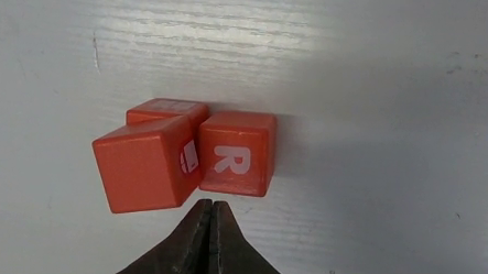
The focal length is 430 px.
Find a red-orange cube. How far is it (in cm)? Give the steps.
Location: (235, 139)
Edges: (198, 150), (273, 155)
Span in pixels = √((273 − 198)² + (155 − 150)²) = 75 px
Physical span ≈ 3.1 cm
Depth = focal length × physical span / span in pixels = 430 × 3.1 / 75 = 17.8 cm
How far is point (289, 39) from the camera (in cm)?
18.9
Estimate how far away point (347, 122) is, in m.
0.194
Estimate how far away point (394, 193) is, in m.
0.198
